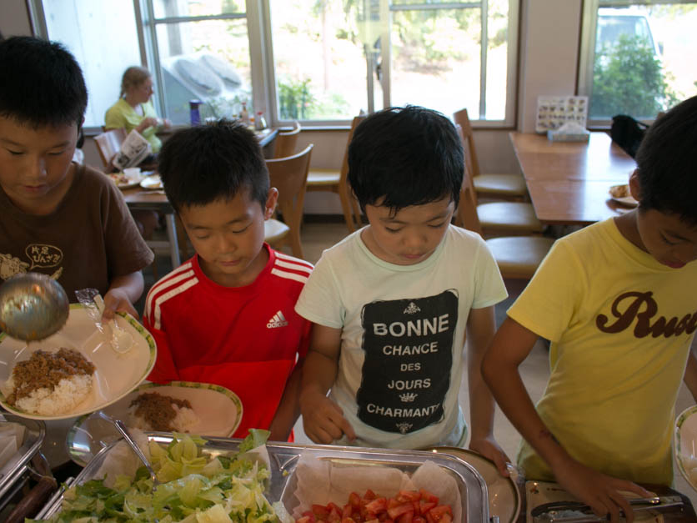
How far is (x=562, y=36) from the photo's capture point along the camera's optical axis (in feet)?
13.9

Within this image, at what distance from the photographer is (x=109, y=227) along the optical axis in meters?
1.33

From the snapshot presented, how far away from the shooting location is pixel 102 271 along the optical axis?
133cm

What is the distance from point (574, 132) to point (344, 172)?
1659 millimetres

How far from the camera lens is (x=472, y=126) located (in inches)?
188

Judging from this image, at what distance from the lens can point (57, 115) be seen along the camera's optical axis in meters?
1.09

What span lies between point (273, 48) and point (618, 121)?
2857mm

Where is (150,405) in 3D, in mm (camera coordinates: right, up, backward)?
(-343, -250, -977)

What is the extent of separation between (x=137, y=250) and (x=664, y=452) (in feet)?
3.95

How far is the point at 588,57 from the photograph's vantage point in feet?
14.6

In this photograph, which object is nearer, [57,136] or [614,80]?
[57,136]

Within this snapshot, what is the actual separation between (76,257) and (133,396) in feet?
1.37

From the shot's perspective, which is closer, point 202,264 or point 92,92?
point 202,264

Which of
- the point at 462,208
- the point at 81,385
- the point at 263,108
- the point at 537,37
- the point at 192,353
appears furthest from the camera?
the point at 263,108

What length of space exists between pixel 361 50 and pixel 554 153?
2.05 meters

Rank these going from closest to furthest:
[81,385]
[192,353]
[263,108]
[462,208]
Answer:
[81,385]
[192,353]
[462,208]
[263,108]

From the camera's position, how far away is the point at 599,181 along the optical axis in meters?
2.86

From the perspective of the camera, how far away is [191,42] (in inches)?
198

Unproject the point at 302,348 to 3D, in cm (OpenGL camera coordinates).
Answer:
(-10, -18, -119)

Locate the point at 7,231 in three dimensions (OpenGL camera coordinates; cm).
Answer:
(-76, 7, -126)

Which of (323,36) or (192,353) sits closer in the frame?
(192,353)

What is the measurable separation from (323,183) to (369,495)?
3829mm

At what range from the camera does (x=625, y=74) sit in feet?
14.6
